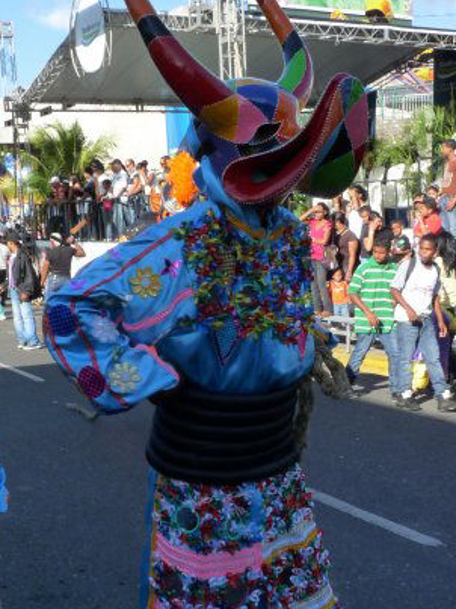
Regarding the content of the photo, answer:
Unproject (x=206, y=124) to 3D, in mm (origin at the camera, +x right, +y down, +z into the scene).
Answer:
(-55, -441, 2308)

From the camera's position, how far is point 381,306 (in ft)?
29.7

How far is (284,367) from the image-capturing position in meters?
2.41

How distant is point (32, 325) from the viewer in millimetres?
13345

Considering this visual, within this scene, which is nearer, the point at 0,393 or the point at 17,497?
the point at 17,497

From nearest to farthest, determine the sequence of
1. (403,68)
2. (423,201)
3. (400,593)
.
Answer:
(400,593)
(423,201)
(403,68)

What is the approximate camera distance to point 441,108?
2316 cm

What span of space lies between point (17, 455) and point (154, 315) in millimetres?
5245

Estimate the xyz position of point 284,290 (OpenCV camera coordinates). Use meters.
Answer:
(0.15, -0.03, 2.44)

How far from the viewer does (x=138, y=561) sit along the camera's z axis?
4801mm

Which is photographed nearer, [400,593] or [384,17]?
[400,593]

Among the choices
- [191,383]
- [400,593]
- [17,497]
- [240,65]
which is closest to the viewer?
[191,383]

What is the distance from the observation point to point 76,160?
27.1 meters

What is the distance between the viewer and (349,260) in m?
12.7

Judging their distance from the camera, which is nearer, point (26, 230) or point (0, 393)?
point (0, 393)

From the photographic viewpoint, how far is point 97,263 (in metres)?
2.26

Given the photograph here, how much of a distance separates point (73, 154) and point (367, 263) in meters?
19.3

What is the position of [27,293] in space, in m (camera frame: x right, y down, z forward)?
(-2.81, -0.15, 12.99)

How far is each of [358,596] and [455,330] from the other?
564 cm

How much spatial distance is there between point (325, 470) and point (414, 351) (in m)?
2.83

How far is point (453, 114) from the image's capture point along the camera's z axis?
23.5m

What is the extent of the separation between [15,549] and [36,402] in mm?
4349

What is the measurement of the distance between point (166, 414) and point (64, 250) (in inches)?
445
